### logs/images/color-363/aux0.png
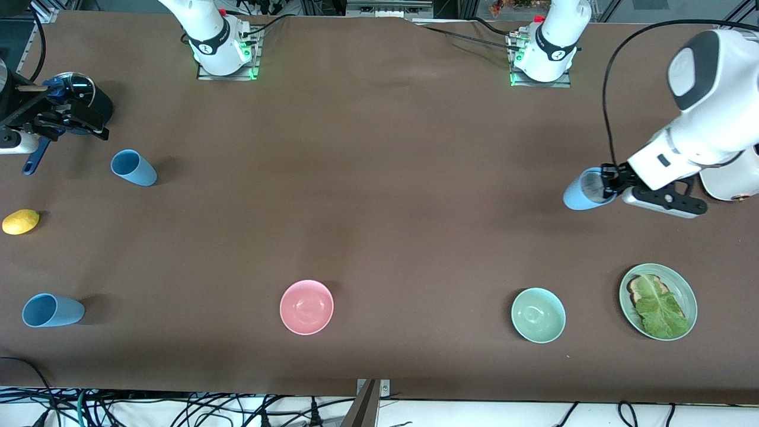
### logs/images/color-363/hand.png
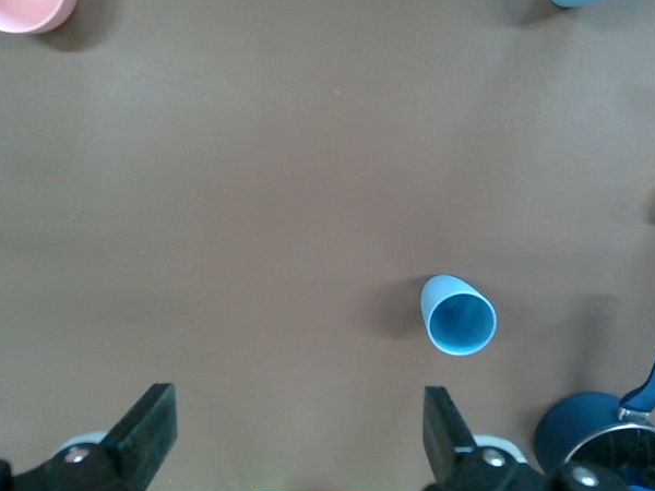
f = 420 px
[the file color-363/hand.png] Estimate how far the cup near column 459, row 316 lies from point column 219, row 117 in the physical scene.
15.8 in
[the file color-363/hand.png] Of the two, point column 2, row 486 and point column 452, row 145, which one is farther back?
point column 452, row 145
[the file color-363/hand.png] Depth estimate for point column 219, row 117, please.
21.1 in
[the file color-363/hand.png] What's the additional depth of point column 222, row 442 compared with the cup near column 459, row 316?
3.9 in
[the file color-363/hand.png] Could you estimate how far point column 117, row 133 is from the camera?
21.5 in
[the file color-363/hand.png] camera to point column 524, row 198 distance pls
21.5 in
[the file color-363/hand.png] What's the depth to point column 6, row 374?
25.1 in
